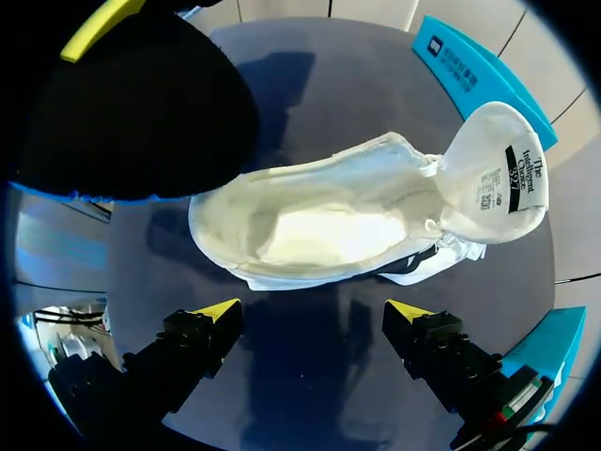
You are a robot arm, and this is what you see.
> What's the depth of the spot at pixel (269, 209) in this frame? Round it. Don't use digits.
Sixteen centimetres.
> How far is the spot at pixel (392, 166) from where the picture was taken? Round it. Don't use digits.
Eleven centimetres.
> how far away is the spot at pixel (427, 132) from the spot at pixel (210, 347)
Round it. Don't use digits.
Thirty-five centimetres.
> whats closer to the camera the spot at pixel (210, 347) or the spot at pixel (300, 230)
The spot at pixel (210, 347).
> What depth would a depth sensor at the camera report for the spot at pixel (427, 132)? Round it. Don't use digits.
Twenty-four centimetres.
> From the camera, how far is the spot at pixel (254, 170)? Round it. Don't use digits.
Twenty-one centimetres.
> At what distance from the camera does the spot at pixel (401, 197) appear? Round it. Don't use digits.
Seventeen centimetres.
> Distance, the spot at pixel (392, 166) to the spot at pixel (254, 170)? Round it. Don't use digits.
Sixteen centimetres.
